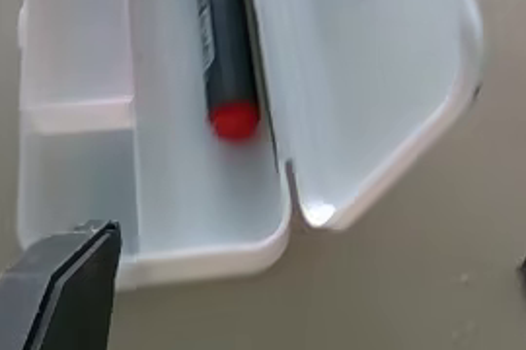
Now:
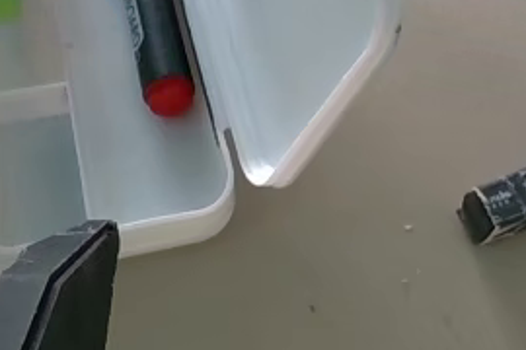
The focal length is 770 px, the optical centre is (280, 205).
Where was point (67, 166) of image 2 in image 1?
[125, 182]
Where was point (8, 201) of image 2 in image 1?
[64, 213]
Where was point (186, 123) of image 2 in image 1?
[248, 151]
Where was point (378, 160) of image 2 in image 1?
[441, 206]
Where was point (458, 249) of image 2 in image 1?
[515, 308]
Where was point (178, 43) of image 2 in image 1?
[248, 68]
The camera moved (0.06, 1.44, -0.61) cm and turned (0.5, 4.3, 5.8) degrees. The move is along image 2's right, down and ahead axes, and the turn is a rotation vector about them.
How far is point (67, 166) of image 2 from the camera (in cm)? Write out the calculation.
Same point in image 1: (125, 182)
Lens distortion: small
Corrected for the turn = (125, 182) rotated by (-0.5, -4.3, -5.8) degrees = (63, 207)
Shift in y = 207 − 166 = 41 px
Pixels from centre = 207 − 205 = 2 px
Depth = (focal length × move down − pixels from centre × move ahead) ÷ shift = (770 × 1.44 − 2 × (-0.61)) ÷ 41 = (1108.8 − (-1.22)) ÷ 41 = 1110.02 ÷ 41 = 27.1 cm
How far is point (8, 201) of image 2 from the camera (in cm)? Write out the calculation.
Same point in image 1: (64, 213)
Lens distortion: small
Corrected for the turn = (64, 213) rotated by (-0.5, -4.3, -5.8) degrees = (3, 245)
Shift in y = 245 − 201 = 44 px
Pixels from centre = 245 − 205 = 40 px
Depth = (focal length × move down − pixels from centre × move ahead) ÷ shift = (770 × 1.44 − 40 × (-0.61)) ÷ 44 = (1108.8 − (-24.4)) ÷ 44 = 1133.2 ÷ 44 = 25.8 cm
